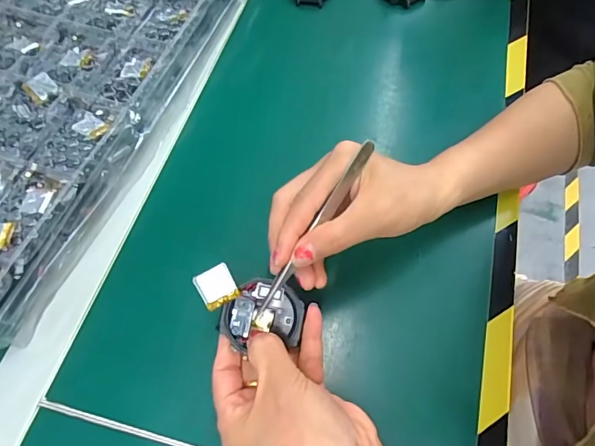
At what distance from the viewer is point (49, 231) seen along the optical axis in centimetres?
30.6

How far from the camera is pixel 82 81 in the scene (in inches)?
14.78

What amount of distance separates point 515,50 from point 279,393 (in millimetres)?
423

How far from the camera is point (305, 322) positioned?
0.854 ft

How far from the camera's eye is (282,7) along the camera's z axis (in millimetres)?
466

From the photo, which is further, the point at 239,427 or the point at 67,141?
the point at 67,141

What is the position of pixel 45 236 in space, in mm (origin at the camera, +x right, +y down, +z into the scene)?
(-175, 10, 304)

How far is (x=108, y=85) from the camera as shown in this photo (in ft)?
1.203

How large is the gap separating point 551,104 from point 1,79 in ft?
1.511

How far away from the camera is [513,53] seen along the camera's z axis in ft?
1.440

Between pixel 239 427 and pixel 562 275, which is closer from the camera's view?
pixel 239 427

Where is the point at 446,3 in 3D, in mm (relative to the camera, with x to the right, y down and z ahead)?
(167, -245, 470)

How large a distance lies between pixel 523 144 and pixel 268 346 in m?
0.242

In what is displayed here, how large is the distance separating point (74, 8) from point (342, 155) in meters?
0.332

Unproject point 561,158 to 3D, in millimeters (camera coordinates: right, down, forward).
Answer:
(212, -52, 331)

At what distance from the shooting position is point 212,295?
260mm

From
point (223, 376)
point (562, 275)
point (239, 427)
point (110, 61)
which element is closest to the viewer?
point (239, 427)

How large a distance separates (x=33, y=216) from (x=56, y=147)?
0.063m

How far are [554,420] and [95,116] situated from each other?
456mm

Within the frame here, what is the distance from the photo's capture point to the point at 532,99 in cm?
33.7

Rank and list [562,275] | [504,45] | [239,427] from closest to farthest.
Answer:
[239,427] → [504,45] → [562,275]

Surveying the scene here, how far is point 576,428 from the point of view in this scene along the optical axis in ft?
1.070

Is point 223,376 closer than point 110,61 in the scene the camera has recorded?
Yes
